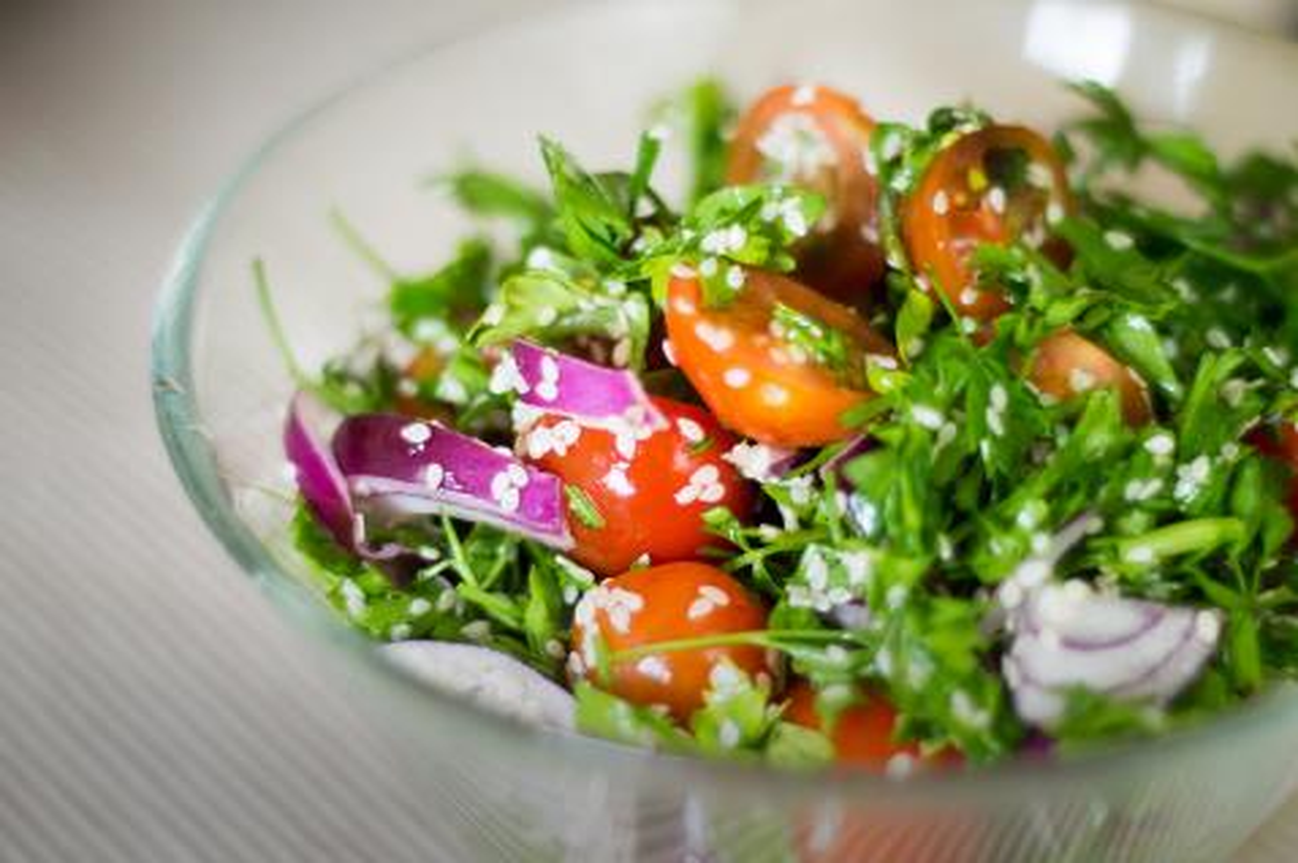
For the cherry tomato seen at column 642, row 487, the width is 30 millimetres.
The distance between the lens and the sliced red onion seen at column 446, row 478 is 305 millimetres.
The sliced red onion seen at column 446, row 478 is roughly 11 millimetres across.
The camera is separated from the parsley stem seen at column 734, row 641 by 284 millimetres.
